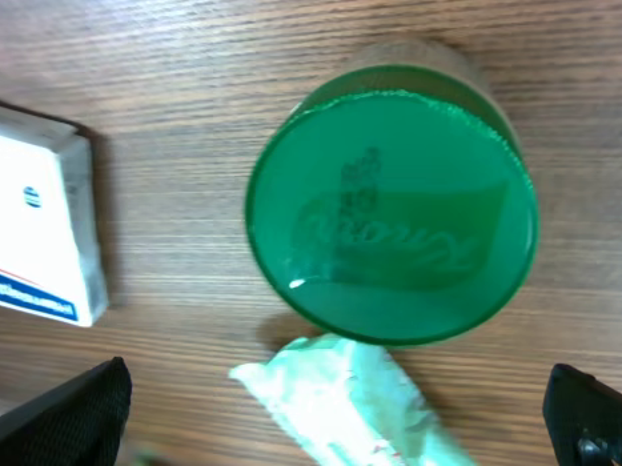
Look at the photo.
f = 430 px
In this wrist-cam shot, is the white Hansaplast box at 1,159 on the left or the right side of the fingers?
left
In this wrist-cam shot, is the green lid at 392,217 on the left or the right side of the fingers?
right
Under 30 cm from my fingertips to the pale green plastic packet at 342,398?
Yes.
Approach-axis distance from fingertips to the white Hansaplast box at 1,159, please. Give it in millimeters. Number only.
106
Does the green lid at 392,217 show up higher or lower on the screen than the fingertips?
Higher.
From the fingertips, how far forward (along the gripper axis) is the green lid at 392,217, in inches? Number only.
0.5
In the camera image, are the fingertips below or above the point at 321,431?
Above.
